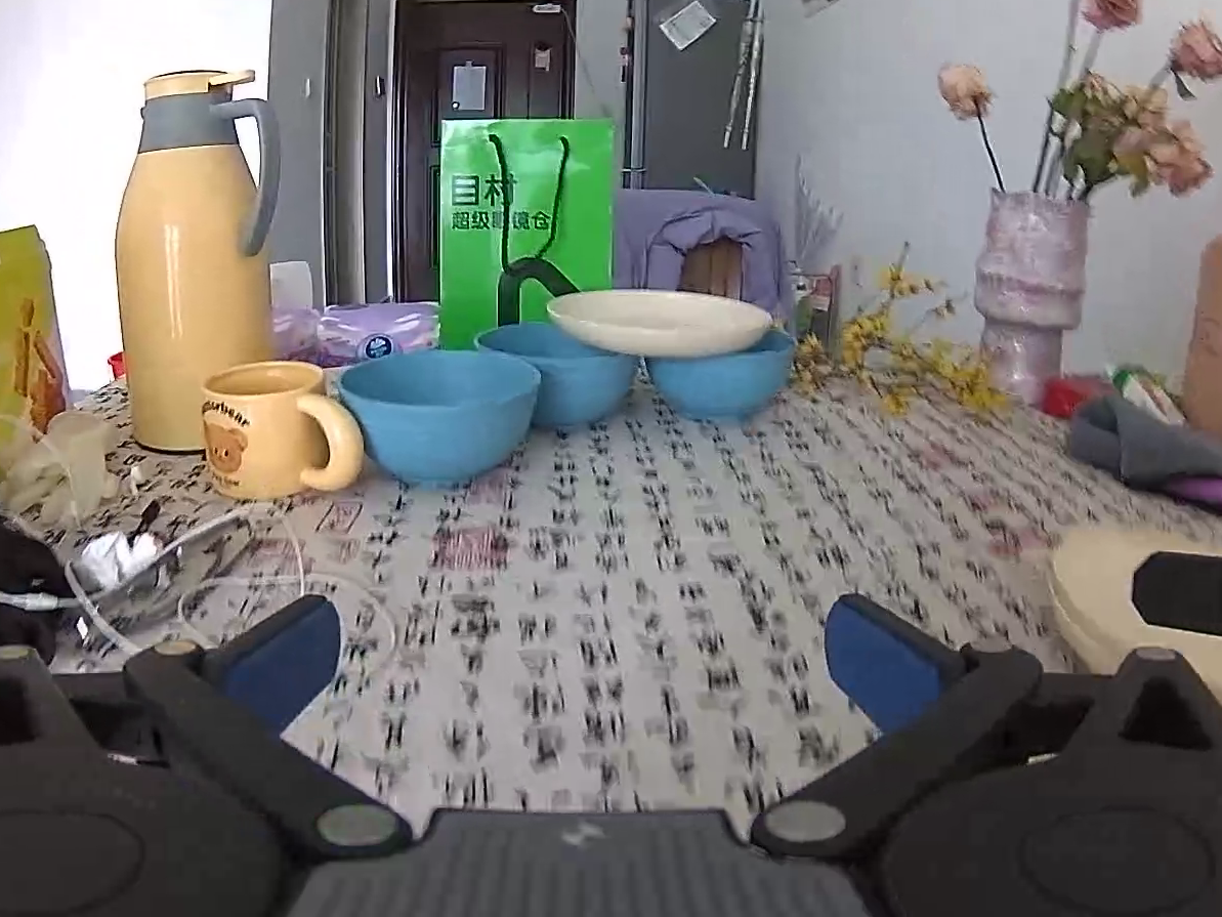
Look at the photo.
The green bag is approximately 16.5 cm in width.
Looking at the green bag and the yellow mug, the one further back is the green bag.
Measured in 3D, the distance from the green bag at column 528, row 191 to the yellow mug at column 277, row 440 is 35.5 cm.
